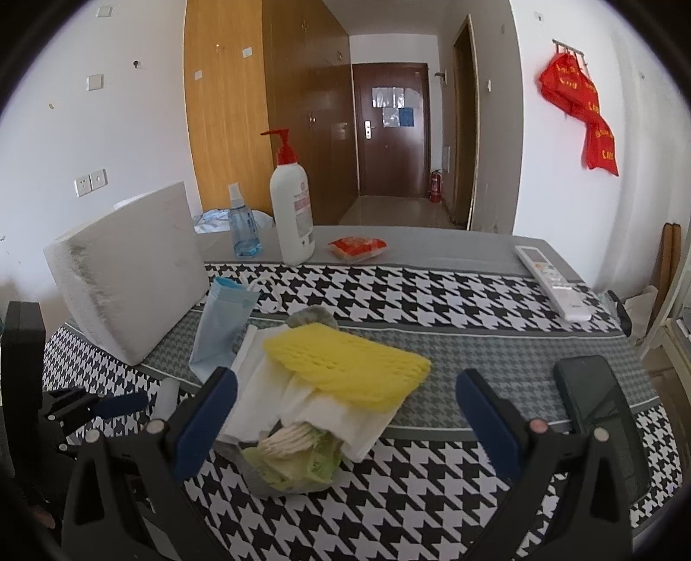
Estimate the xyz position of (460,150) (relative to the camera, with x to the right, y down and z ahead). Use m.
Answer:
(1.134, -1.413, 2.165)

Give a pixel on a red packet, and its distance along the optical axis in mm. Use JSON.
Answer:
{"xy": [356, 247], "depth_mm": 375}

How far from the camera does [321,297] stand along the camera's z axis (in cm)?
31.6

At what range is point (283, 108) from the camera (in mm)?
1284

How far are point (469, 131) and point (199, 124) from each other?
2.313 m

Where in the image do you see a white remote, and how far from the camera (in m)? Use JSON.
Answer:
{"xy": [553, 281], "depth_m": 0.276}

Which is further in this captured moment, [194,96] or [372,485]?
[194,96]

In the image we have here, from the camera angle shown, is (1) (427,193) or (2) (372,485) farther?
(1) (427,193)

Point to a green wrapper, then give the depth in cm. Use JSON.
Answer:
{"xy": [294, 468], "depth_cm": 11.4}

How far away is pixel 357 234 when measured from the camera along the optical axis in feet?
1.539

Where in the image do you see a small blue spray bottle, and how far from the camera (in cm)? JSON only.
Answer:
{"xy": [243, 229], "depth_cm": 40.8}

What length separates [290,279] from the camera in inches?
14.03

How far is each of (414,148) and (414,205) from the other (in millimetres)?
865

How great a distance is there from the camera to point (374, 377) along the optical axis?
158 millimetres

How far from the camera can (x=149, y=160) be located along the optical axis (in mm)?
1008

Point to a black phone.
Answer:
(598, 401)

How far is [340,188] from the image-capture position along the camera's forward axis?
2752 mm

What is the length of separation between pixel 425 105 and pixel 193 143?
301.4 centimetres

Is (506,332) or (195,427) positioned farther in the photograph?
(506,332)

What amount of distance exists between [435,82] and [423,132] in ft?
2.624

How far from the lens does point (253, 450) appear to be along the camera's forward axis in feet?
0.375

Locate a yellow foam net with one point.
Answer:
[346,365]

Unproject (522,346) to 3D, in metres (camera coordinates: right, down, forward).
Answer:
(0.178, 0.053, 0.219)
